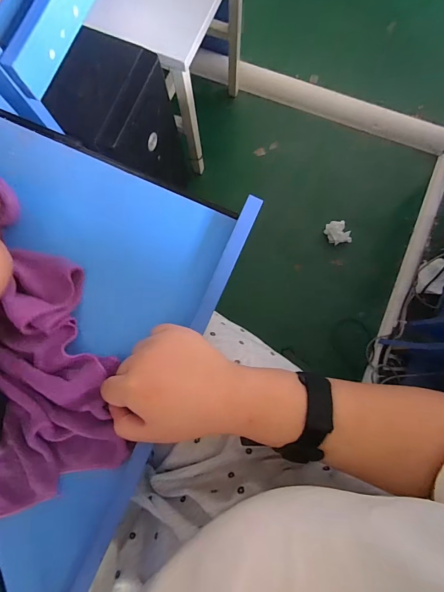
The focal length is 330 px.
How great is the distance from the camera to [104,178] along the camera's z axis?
13.67 inches

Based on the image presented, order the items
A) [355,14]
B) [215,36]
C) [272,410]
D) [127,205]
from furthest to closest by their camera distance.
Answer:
[355,14] > [215,36] > [127,205] > [272,410]

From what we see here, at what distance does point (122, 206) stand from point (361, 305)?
0.798 m

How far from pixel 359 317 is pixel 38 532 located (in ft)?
2.863

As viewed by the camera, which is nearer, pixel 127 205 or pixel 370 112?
pixel 127 205

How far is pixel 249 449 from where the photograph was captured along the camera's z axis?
1.155ft

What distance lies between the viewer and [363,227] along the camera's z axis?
0.980 m

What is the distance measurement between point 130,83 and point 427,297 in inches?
34.71

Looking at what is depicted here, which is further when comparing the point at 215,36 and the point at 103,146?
the point at 215,36

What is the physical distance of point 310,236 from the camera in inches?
39.84

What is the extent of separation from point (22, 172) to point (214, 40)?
0.785 metres

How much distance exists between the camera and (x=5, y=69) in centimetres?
36.2

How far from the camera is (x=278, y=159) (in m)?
1.046

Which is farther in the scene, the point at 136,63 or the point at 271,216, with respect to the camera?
the point at 271,216

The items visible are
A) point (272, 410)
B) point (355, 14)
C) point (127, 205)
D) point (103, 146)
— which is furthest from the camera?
point (355, 14)

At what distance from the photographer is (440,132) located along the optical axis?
3.481 ft

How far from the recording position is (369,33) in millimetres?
1093

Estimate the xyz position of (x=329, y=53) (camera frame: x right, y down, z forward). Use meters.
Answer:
(0.362, -0.822, 1.128)

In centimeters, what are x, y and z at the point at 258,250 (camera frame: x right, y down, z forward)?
(11.7, -14.7, 108.2)

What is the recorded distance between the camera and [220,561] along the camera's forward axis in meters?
0.210

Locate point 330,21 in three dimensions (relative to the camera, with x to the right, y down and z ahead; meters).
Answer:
(0.354, -0.891, 1.083)

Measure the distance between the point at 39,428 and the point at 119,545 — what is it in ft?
0.589

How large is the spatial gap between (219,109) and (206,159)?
6.47 inches
